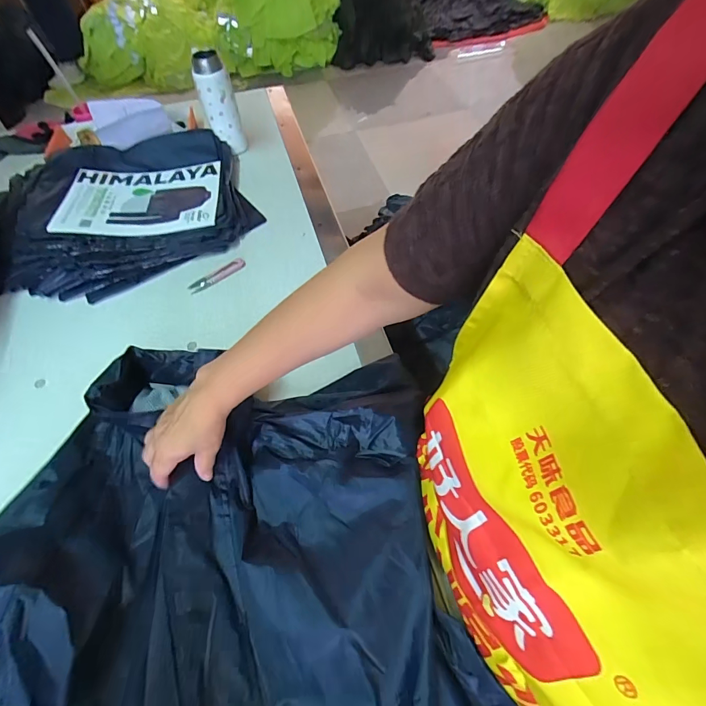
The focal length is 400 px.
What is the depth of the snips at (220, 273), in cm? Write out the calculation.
Edges: (190, 291), (244, 261)
Real size ≈ 10.9 cm
Size in pixels = sqrt((244 - 190)^2 + (291 - 261)^2) = 62 px
Depth = focal length * real size / size in pixels = 400 * 10.9 / 62 = 70.3 cm
